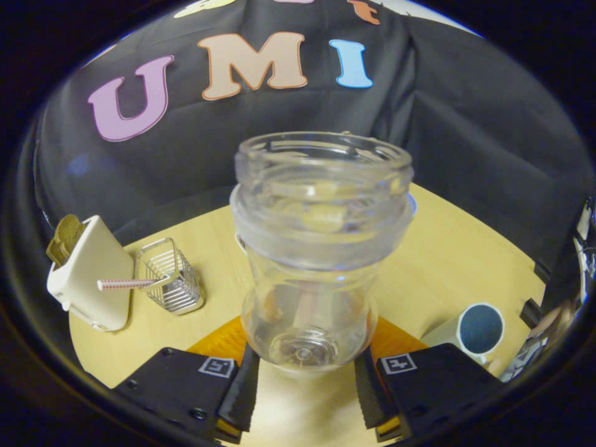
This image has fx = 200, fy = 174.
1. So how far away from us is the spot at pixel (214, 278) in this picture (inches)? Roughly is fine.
About 13 inches.
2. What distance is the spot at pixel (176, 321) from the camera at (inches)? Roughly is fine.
About 10 inches.
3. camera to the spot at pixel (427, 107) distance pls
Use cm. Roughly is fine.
About 69 centimetres.
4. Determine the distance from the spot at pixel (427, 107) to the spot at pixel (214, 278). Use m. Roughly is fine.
About 1.16 metres.
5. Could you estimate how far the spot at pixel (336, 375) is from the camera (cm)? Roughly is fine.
About 18 centimetres.
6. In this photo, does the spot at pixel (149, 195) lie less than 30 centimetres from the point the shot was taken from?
Nope.
